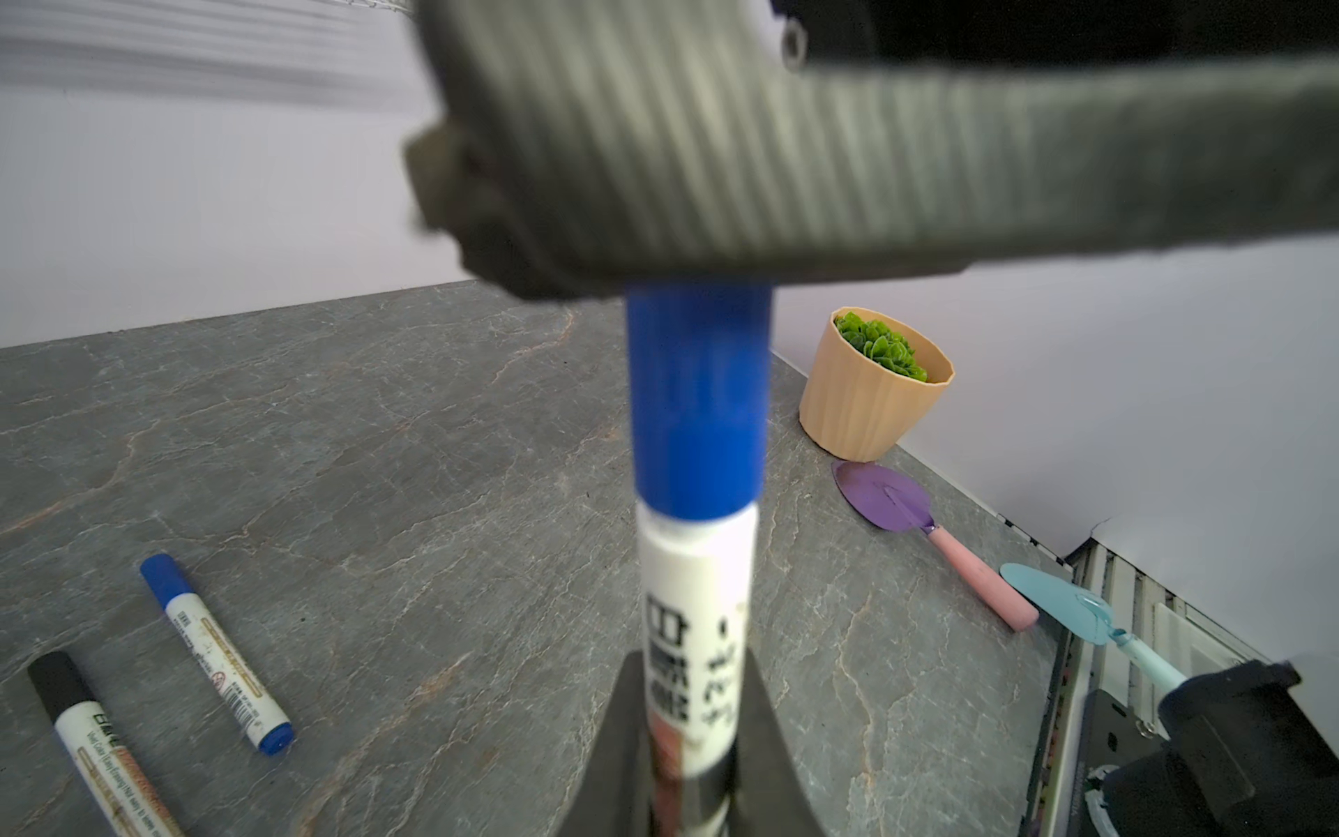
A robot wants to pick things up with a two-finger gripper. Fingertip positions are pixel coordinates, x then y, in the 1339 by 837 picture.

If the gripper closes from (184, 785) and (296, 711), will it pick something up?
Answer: No

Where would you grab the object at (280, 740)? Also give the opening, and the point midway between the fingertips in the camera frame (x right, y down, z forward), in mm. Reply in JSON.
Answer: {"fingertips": [[170, 678], [255, 624]], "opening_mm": 36, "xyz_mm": [-251, 120, 254]}

